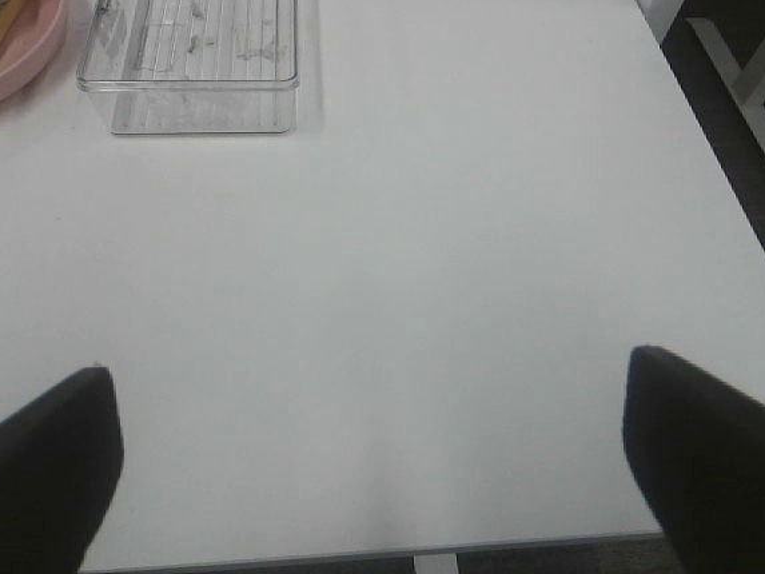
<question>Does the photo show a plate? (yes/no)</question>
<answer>Yes</answer>
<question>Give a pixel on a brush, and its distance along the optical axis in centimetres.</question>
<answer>Brush not visible</answer>
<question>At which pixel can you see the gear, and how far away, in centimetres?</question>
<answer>Not in this picture</answer>
